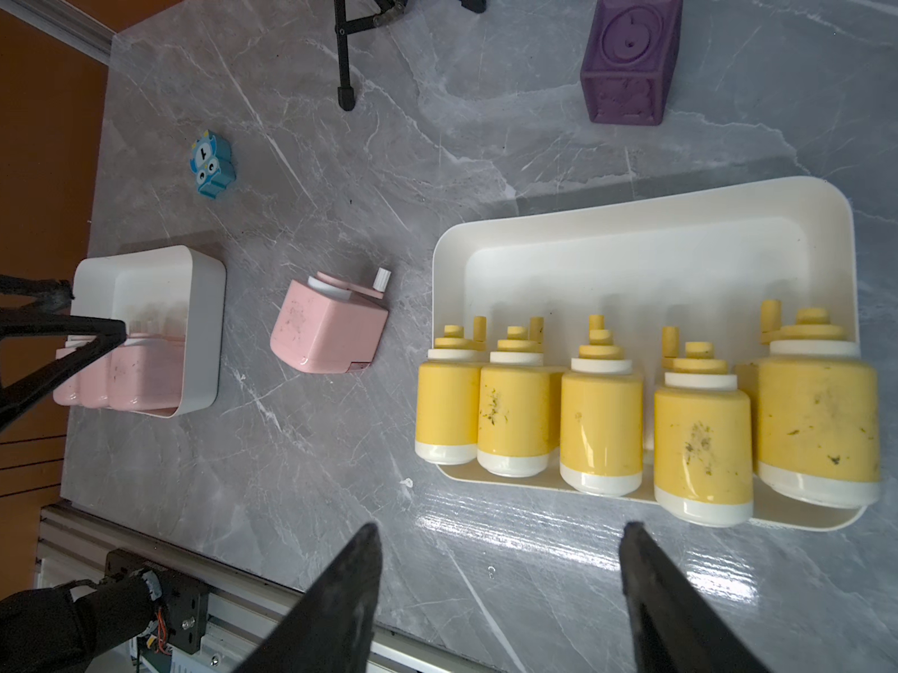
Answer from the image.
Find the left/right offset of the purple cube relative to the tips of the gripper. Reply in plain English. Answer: Should be 8.3 cm to the right.
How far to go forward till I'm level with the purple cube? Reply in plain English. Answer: 23.3 cm from the fingertips.
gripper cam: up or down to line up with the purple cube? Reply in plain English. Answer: Up, in the image.
